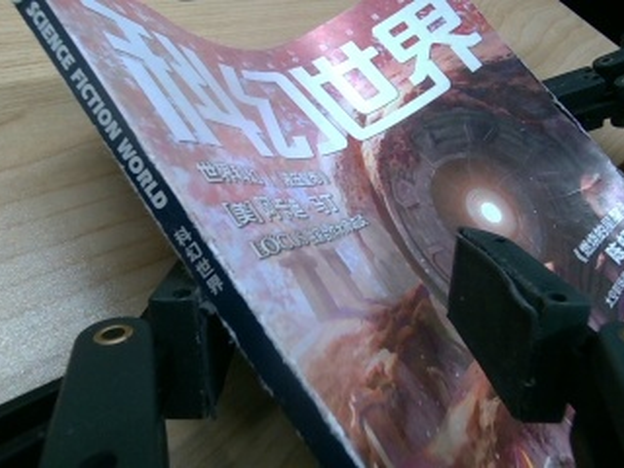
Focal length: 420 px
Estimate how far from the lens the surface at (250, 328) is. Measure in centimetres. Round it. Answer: Approximately 7 centimetres.
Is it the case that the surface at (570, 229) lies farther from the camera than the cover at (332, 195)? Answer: Yep.
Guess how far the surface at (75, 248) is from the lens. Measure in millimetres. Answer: Roughly 101 millimetres from the viewpoint.
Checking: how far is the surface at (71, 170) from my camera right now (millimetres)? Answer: About 112 millimetres from the camera.
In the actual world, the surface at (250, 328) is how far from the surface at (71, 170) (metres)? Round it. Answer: Close to 0.08 metres.
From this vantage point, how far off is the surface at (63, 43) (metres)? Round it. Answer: Its depth is about 0.08 metres.
